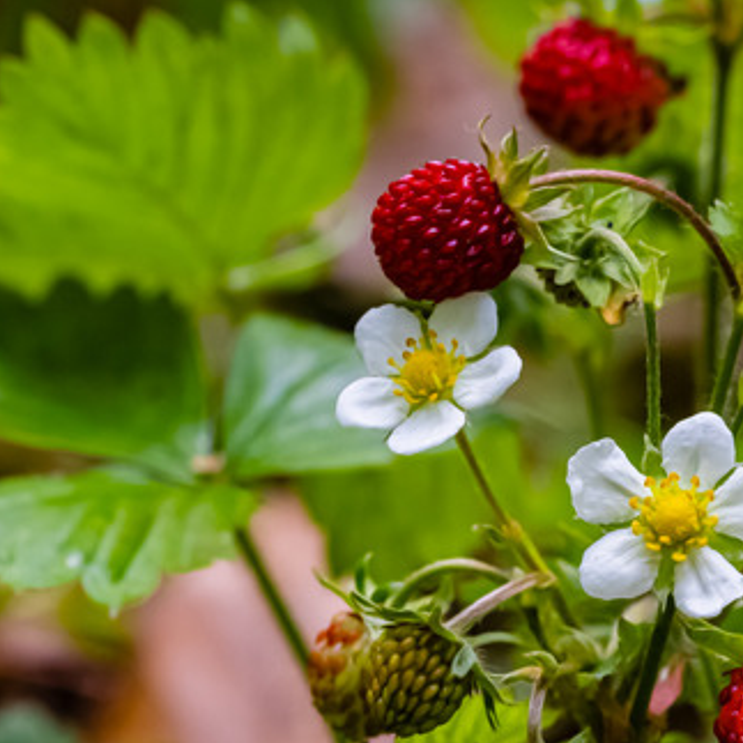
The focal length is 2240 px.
Edge to edge, how wide is the unripe green strawberry at (385, 679)? A rough figure will do.

The unripe green strawberry at (385, 679) is approximately 1 centimetre in width.

Give me the depth of the unripe green strawberry at (385, 679). A rough figure will do.

The estimated depth of the unripe green strawberry at (385, 679) from the camera is 16 centimetres.

